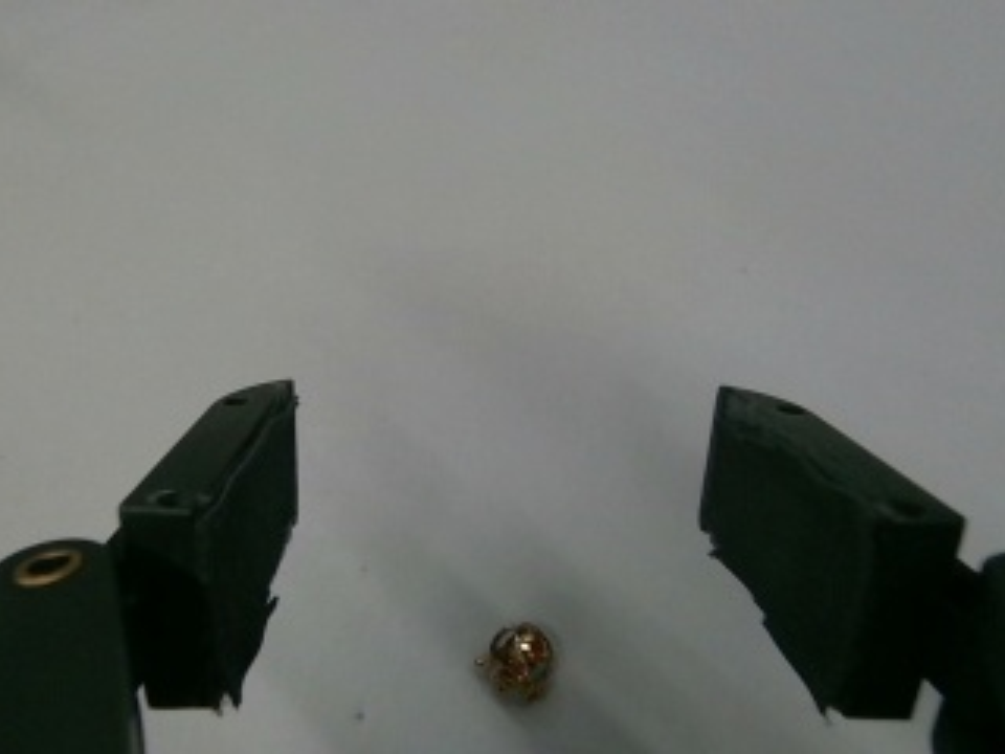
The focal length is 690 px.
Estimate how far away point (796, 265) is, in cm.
16.9
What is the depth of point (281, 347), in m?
0.171
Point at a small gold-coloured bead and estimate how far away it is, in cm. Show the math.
Position in the image: (516, 661)
Endpoints: (493, 636), (547, 690)
Size in the image = sqrt((547 - 493)^2 + (690 - 636)^2) = 76 px
Physical size ≈ 1.3 cm
Distance from the camera = focal length * physical size / size in the image = 690 * 1.3 / 76 = 11.8 cm
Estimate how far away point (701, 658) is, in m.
0.123
